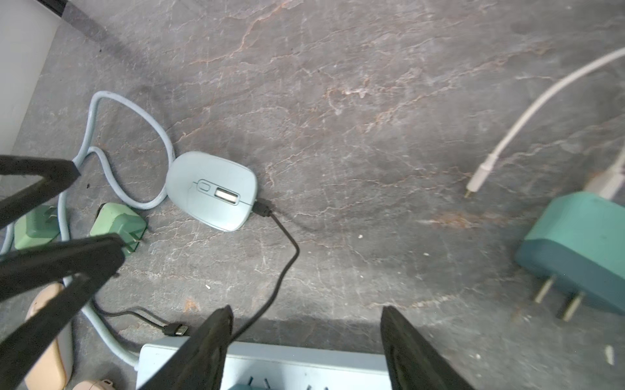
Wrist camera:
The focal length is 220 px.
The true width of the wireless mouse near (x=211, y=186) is 0.055 meters.
